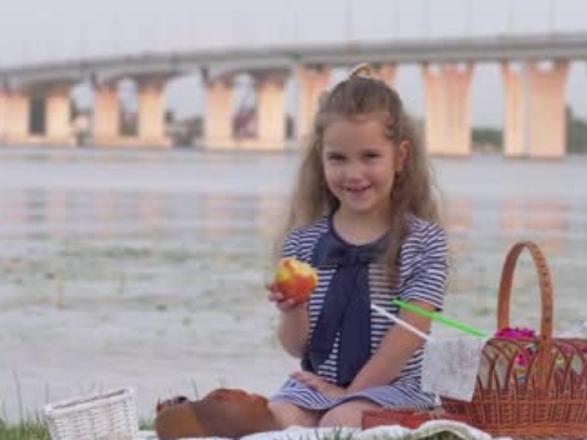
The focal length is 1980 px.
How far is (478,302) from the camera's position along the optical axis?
12.7m

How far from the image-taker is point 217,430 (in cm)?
563

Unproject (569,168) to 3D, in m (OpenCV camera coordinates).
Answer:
(9.53, -1.79, 68.01)

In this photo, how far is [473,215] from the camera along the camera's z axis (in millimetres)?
25622

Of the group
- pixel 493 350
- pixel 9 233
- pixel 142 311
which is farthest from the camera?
pixel 9 233

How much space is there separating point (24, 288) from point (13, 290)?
0.40 feet

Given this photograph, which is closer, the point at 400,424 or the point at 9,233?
the point at 400,424

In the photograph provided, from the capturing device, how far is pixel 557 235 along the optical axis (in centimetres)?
2078

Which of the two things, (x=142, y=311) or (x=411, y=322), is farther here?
(x=142, y=311)

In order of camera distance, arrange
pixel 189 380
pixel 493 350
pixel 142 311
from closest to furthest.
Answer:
pixel 493 350, pixel 189 380, pixel 142 311

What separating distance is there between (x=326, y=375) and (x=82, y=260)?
1019 cm

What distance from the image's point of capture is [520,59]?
3124 inches

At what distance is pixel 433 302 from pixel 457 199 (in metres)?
26.3

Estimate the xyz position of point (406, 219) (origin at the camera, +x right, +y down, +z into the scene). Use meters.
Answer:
(0.35, 0.00, 6.12)

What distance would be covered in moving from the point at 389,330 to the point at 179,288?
7833 mm

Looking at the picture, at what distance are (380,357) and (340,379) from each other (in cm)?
23

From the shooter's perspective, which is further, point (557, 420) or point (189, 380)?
point (189, 380)

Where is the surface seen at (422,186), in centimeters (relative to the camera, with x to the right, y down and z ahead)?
(40, -10, 617)

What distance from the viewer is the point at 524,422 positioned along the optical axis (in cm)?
564

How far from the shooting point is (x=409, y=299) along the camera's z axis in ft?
19.5

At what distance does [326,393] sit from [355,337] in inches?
7.9

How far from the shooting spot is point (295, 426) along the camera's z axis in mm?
5799

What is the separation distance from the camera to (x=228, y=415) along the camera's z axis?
18.6 ft
